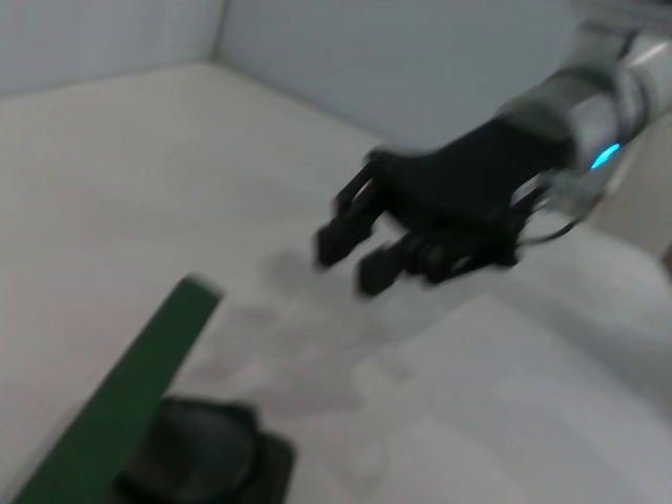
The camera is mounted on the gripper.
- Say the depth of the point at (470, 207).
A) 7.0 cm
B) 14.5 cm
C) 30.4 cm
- C
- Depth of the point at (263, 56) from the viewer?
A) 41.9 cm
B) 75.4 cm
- B
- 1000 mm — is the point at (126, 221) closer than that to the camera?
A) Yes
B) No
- A
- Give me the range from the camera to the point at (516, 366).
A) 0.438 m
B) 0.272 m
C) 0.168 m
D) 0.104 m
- A
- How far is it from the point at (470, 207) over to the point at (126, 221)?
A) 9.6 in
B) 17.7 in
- A
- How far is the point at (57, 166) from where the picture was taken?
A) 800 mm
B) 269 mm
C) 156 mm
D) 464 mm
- D
